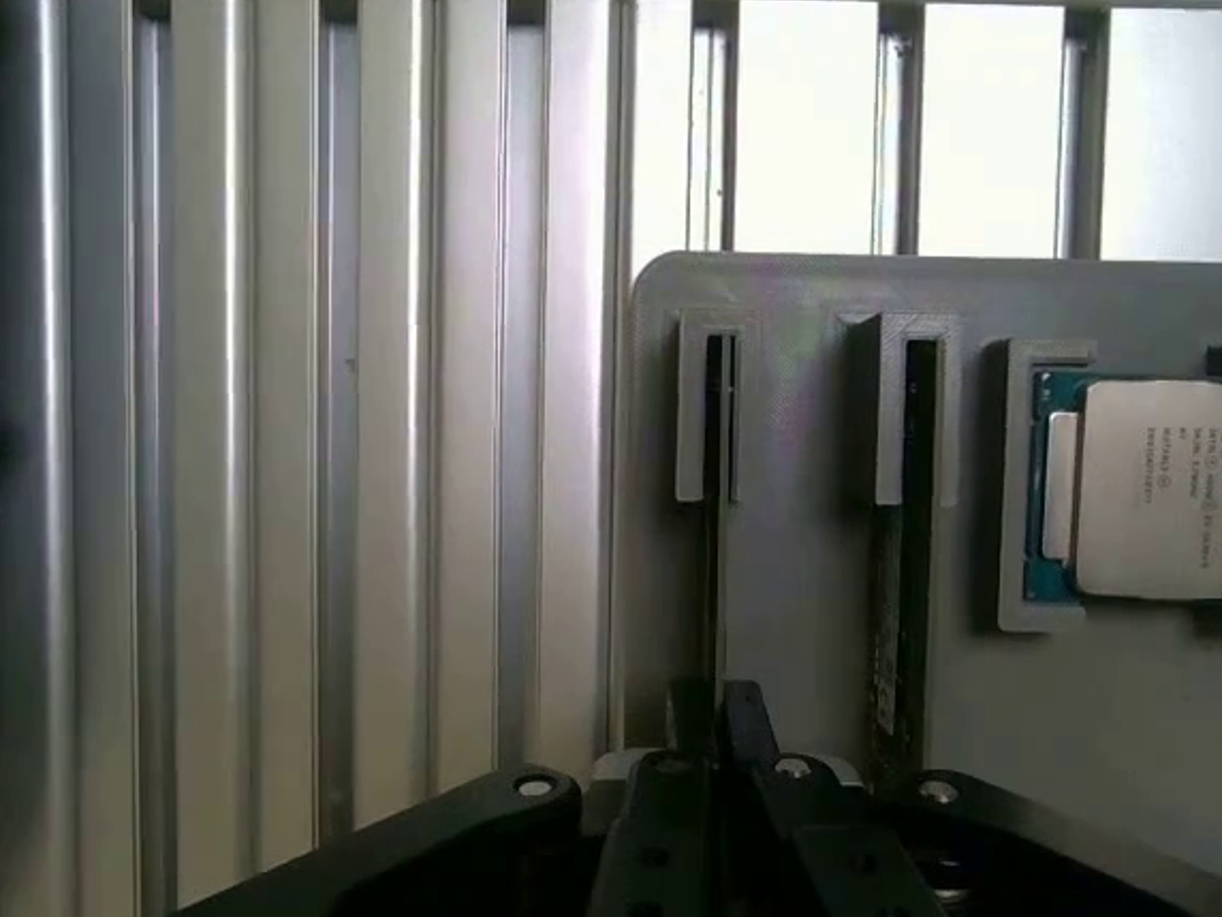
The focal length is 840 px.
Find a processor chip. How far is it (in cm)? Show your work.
Pixel: (1178, 452)
Opposite edges: (1169, 600), (1181, 382)
Span in the image = √((1181 - 1169)² + (600 - 382)²) = 218 px
Real span ≈ 4.2 cm
Depth = focal length · real span / span in the image = 840 · 4.2 / 218 = 16.2 cm
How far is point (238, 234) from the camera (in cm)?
18.1
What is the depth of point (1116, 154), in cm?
17.9
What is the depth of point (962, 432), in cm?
17.3
